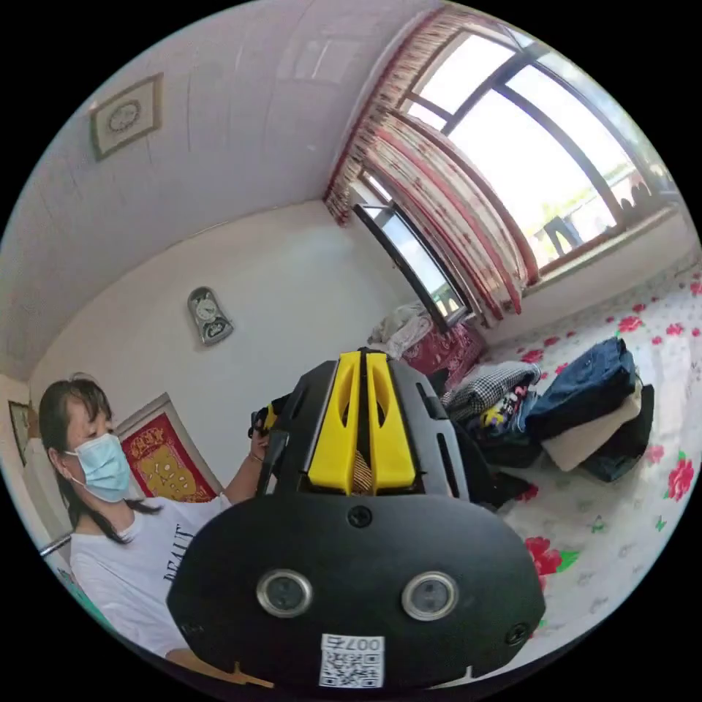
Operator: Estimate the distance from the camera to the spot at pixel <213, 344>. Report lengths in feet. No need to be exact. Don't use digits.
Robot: five feet
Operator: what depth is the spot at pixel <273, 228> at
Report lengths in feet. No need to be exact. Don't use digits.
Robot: seven feet
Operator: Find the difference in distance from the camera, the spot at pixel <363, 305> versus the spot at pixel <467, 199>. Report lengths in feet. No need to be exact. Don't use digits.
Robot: three feet
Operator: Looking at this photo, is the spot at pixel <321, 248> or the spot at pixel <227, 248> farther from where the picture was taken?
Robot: the spot at pixel <321, 248>
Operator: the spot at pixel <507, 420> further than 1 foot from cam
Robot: yes
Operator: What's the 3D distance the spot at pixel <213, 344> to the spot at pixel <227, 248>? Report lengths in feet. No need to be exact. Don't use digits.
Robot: four feet
